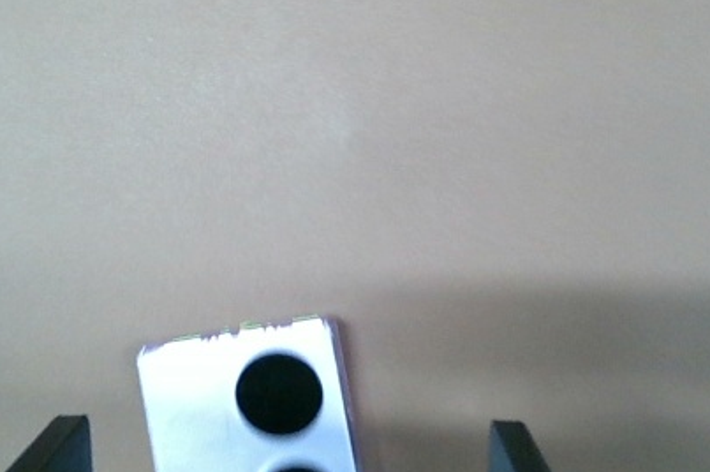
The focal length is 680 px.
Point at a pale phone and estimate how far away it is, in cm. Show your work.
Location: (258, 449)
Opposite edges: (153, 468), (354, 437)
Apparent size = √((354 - 153)² + (468 - 437)²) = 203 px
Actual size ≈ 7.3 cm
Distance from the camera = focal length · actual size / apparent size = 680 · 7.3 / 203 = 24.5 cm
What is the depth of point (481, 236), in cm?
24.9
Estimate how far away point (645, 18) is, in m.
0.242
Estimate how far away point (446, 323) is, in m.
0.250
